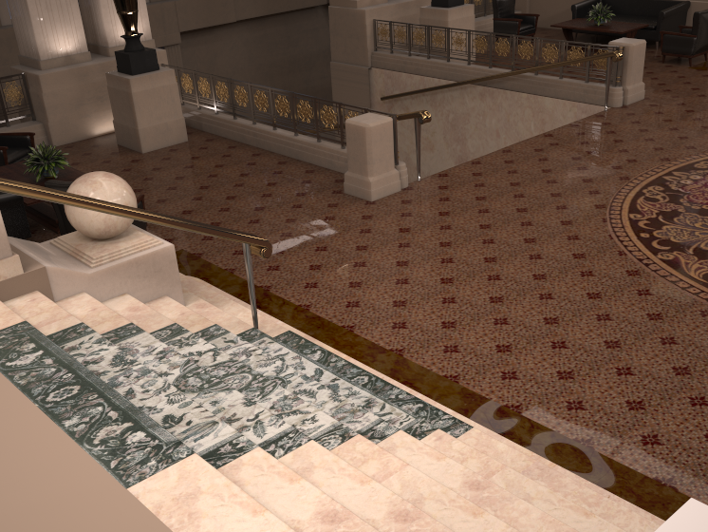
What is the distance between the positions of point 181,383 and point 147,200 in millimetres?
5273

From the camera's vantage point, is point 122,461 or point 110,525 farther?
point 122,461

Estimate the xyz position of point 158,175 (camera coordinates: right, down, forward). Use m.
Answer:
(-2.38, -1.09, 10.30)

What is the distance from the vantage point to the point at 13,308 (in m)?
5.27

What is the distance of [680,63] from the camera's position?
14.0 metres

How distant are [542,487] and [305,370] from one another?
1798 mm

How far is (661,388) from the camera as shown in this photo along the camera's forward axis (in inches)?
216

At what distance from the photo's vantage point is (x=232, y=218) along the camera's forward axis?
883 cm

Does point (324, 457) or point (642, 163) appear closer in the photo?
point (324, 457)

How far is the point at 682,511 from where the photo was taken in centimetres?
325

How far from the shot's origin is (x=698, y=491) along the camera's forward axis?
4.53m

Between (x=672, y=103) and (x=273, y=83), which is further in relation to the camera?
(x=273, y=83)

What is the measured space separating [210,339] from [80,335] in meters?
0.92

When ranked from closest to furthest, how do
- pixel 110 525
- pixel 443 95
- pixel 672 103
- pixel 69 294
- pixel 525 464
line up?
1. pixel 110 525
2. pixel 525 464
3. pixel 69 294
4. pixel 672 103
5. pixel 443 95

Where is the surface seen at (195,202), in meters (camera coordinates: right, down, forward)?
(-1.75, -0.69, 9.32)

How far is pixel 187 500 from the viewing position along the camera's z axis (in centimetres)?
326

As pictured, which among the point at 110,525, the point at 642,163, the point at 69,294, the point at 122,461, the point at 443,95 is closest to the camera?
the point at 110,525

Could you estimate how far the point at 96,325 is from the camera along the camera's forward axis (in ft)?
17.3

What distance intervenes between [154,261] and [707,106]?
28.2ft

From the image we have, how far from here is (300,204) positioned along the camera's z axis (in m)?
9.07

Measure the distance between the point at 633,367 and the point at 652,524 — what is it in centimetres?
178

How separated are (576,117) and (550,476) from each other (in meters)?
8.72

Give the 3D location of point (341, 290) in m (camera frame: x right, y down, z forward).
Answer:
(-0.11, 0.21, 7.11)
